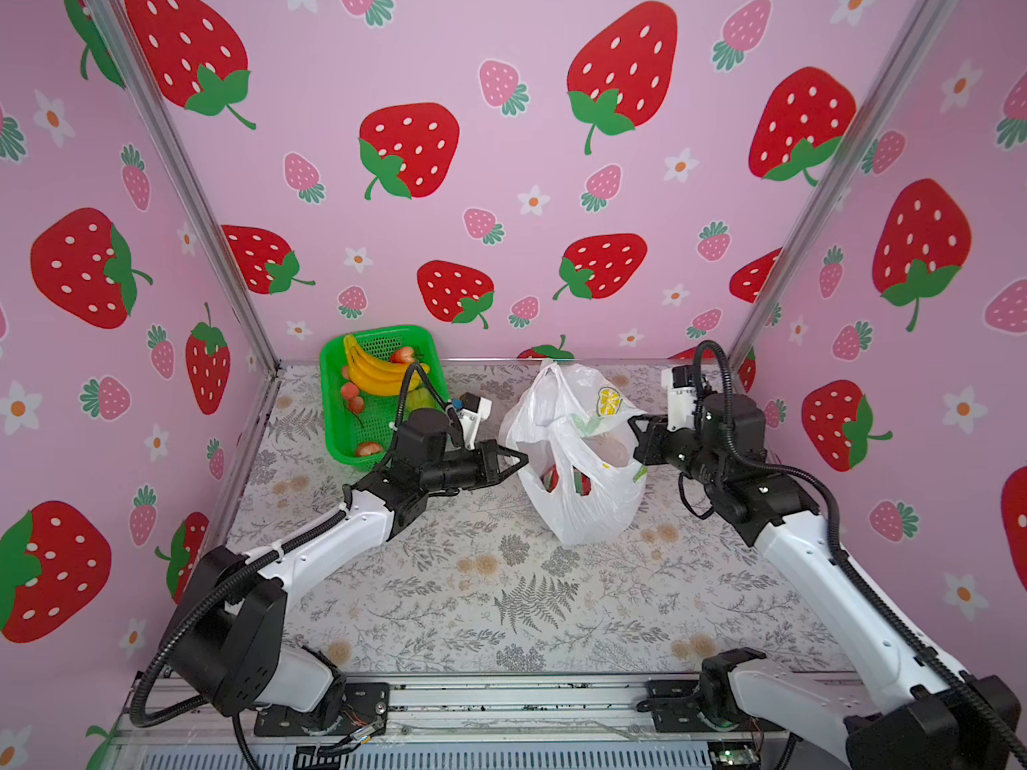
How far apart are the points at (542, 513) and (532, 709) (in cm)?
30.5
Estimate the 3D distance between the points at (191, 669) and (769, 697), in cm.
63.8
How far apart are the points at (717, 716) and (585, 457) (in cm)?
40.1
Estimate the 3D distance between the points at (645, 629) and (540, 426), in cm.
39.8
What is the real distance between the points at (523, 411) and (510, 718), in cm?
47.5
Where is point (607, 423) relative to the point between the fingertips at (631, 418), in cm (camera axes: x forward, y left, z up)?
0.9, 3.5, -0.8
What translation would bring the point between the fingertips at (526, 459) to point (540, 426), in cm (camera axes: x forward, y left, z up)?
2.1, -2.6, 5.2
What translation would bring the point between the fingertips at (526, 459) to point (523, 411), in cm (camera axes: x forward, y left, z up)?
-0.6, 0.5, 7.6
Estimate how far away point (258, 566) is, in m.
0.463
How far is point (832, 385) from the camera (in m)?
0.930
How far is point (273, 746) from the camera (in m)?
0.727
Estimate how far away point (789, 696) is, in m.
0.553
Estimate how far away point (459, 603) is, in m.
0.865
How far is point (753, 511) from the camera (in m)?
0.537
